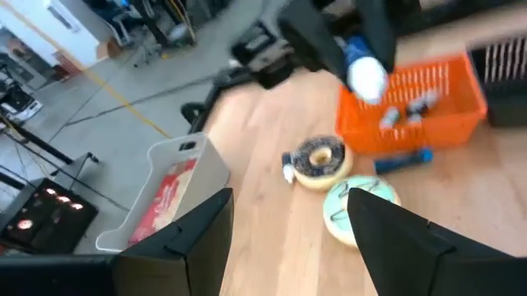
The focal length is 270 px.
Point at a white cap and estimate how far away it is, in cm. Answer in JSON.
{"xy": [366, 72], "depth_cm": 13.5}
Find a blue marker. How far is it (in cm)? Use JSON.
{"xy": [387, 164], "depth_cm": 31.7}
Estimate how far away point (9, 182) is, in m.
2.26
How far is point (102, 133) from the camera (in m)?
3.31
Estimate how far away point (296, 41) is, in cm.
18.9
